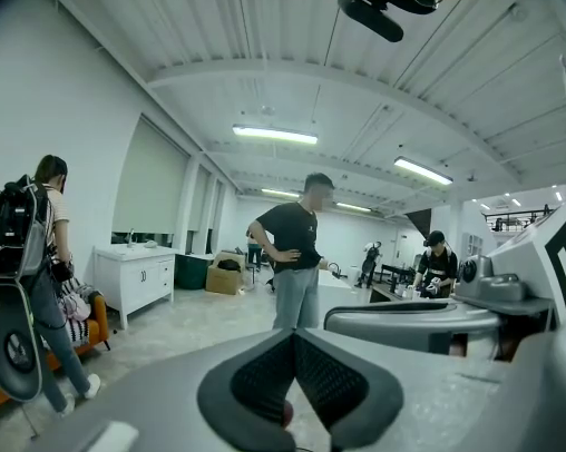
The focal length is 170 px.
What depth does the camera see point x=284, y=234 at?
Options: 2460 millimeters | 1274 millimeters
1274 millimeters
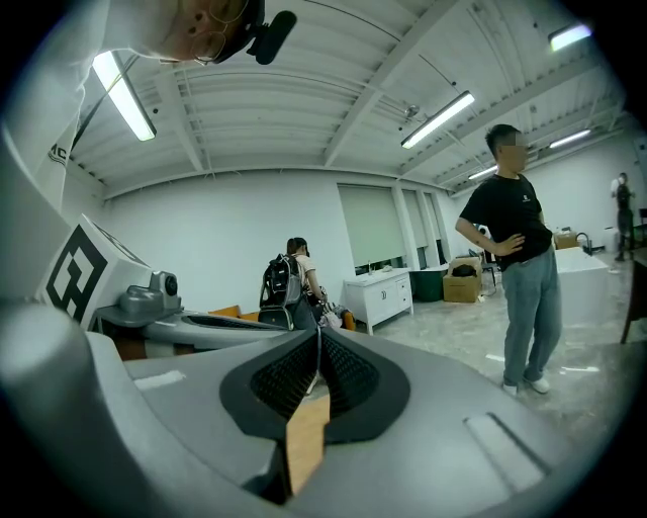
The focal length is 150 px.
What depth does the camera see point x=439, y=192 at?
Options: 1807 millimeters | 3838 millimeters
3838 millimeters
